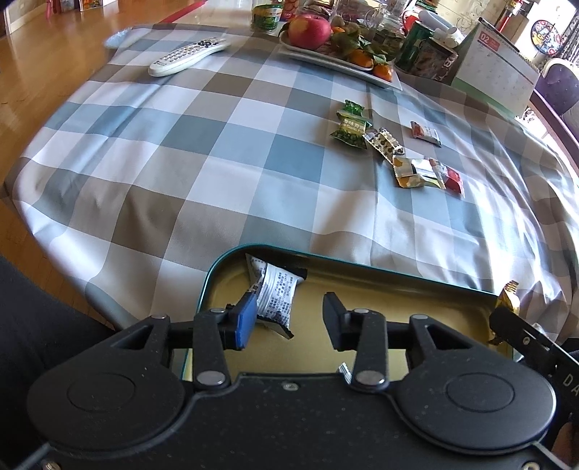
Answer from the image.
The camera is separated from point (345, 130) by 321 mm.
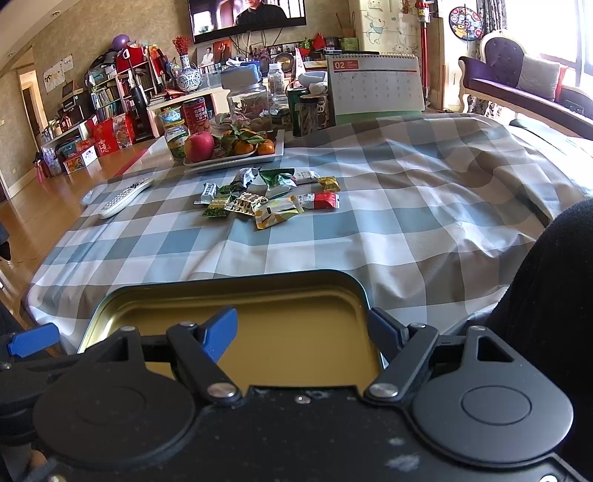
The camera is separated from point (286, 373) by 226 mm.
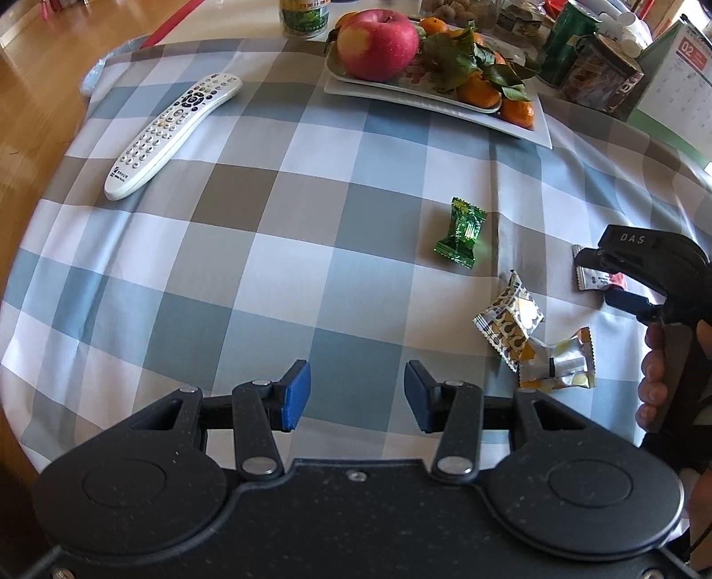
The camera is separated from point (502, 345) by 219 mm.
